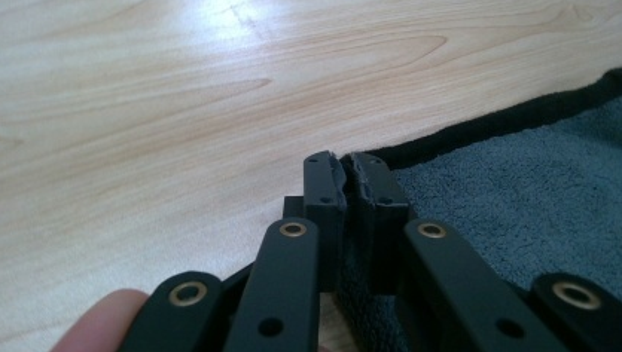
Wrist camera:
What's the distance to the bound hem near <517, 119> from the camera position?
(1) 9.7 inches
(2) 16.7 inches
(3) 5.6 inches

3

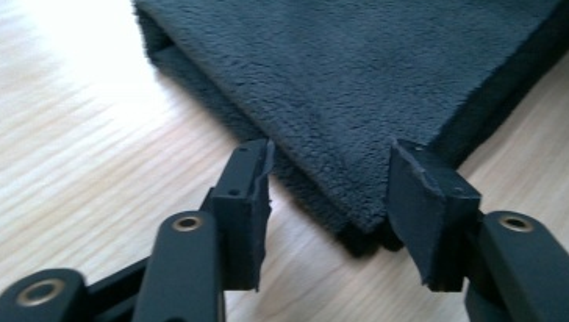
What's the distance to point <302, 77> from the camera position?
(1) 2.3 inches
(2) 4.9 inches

2

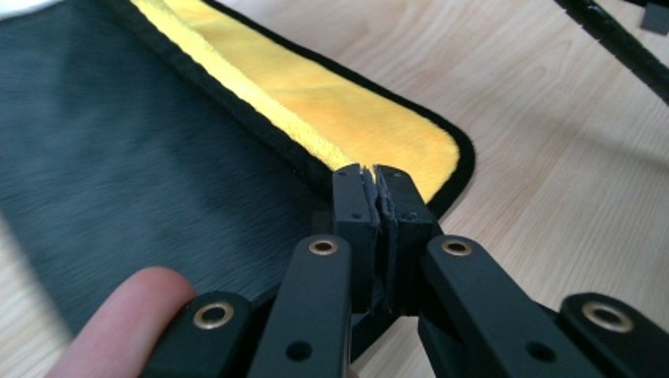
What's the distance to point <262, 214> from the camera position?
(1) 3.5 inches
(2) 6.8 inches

2

